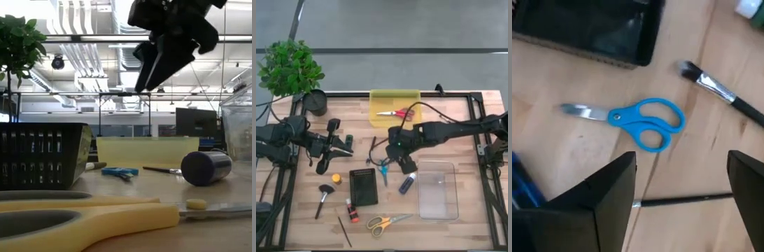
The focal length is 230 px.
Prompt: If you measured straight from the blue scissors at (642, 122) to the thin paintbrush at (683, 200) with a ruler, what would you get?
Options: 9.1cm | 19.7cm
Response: 9.1cm

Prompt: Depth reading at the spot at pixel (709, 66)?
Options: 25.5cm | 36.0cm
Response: 25.5cm

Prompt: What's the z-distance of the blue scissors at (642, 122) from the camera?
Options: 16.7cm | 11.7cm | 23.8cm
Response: 23.8cm

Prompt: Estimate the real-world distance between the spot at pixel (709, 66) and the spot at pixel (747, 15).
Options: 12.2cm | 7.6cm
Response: 7.6cm

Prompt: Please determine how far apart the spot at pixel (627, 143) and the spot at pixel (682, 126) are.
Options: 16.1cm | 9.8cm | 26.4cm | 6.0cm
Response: 6.0cm

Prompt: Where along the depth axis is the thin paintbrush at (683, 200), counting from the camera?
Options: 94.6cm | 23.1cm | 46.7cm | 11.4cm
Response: 23.1cm

